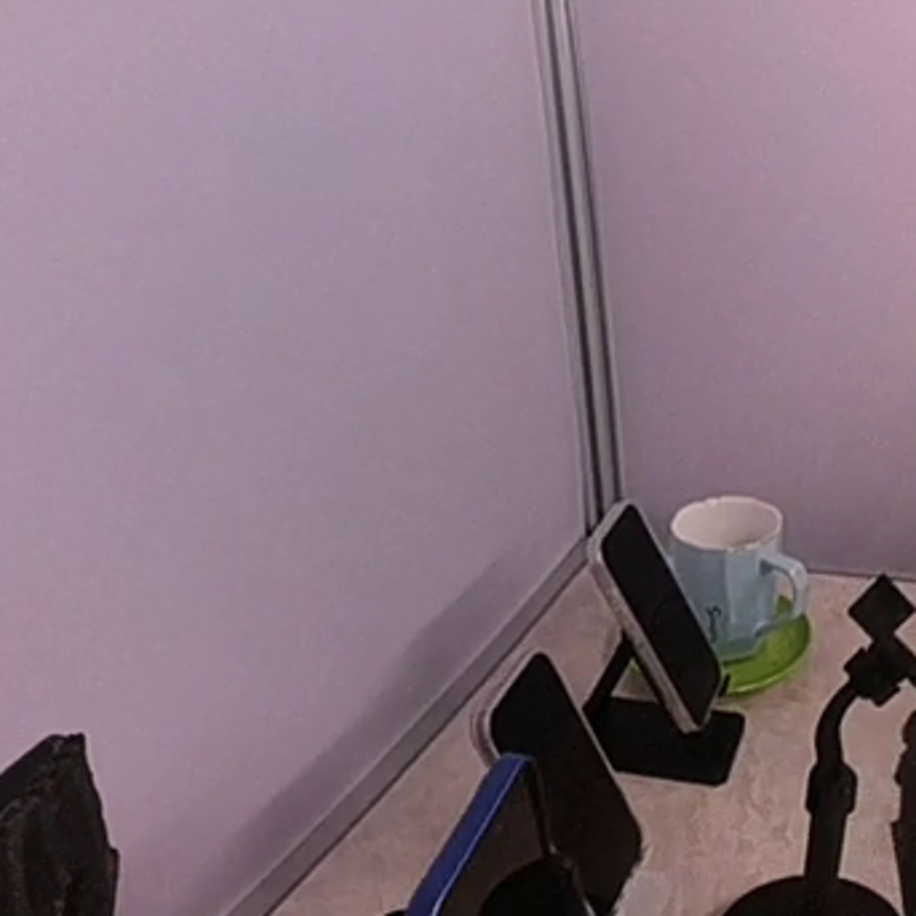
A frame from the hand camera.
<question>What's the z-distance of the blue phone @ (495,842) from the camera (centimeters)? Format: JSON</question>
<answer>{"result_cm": 21.1}</answer>
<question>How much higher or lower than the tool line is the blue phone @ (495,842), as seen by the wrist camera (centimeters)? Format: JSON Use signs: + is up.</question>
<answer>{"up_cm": -12.2}</answer>
